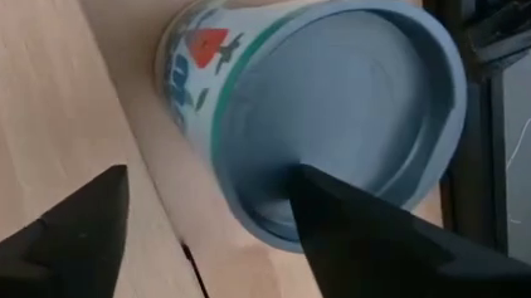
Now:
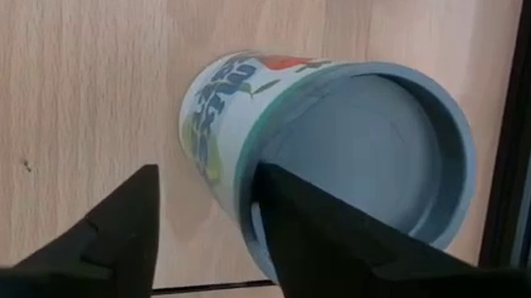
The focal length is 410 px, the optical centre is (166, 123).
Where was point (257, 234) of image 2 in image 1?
on the gripper
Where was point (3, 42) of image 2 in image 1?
out of view
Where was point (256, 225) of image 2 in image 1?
on the gripper
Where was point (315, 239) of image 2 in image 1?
on the gripper
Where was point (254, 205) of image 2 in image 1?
on the gripper
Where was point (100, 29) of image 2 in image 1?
out of view
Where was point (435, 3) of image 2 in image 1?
out of view
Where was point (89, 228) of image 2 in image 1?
on the gripper
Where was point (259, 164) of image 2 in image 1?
on the gripper
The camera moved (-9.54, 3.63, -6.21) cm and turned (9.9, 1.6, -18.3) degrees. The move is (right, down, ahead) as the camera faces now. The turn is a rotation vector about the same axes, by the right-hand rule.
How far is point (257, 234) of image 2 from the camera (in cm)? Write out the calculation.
In image 1: it moves with the camera, so can't triangulate
Depth ≈ 10.2 cm
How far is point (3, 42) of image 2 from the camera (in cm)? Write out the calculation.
In image 1: out of view, so can't triangulate
Depth ≈ 15.4 cm
